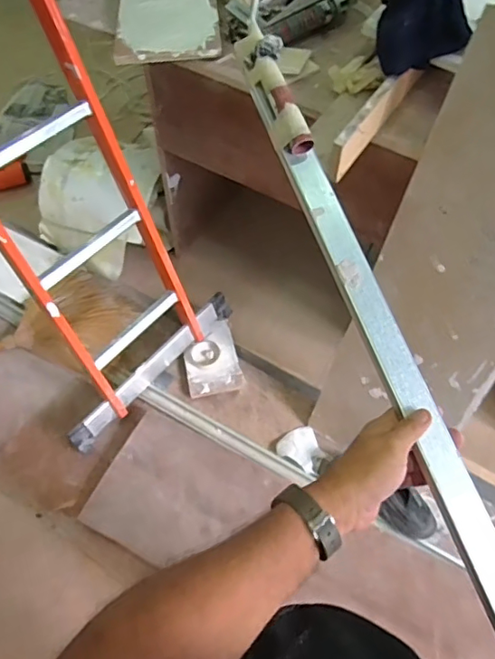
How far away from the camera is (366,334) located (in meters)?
0.498

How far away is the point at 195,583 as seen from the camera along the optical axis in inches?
14.48

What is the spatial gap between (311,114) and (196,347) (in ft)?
2.548

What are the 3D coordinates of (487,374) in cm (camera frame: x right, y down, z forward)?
(51.7, 9.6, 114.0)

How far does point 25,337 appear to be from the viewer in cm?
161.2

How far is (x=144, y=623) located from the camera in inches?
13.54

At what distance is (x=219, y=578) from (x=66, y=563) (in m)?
1.075

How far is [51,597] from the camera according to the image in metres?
1.244

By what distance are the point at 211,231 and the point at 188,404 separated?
1.866ft

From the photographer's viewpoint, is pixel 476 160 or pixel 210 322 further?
pixel 210 322

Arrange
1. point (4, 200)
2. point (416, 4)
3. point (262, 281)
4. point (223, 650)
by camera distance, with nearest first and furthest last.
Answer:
point (223, 650) < point (416, 4) < point (262, 281) < point (4, 200)

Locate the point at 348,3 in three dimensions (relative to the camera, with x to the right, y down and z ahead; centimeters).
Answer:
(24.0, -77.4, 119.6)

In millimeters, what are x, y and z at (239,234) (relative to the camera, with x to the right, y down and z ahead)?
(-26, -307, 1687)

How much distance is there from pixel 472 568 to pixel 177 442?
1030 mm

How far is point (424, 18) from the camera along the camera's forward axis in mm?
917

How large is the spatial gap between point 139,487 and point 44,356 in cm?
50.6

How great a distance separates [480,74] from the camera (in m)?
0.847

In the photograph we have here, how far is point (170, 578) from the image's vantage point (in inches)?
14.53

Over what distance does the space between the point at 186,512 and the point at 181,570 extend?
1.010 meters

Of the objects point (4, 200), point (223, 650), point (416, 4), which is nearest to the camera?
point (223, 650)

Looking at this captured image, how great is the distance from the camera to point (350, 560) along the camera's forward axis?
1.287 meters

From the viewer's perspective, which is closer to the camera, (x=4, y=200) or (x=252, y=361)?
(x=252, y=361)

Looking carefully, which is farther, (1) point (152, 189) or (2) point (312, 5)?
(1) point (152, 189)
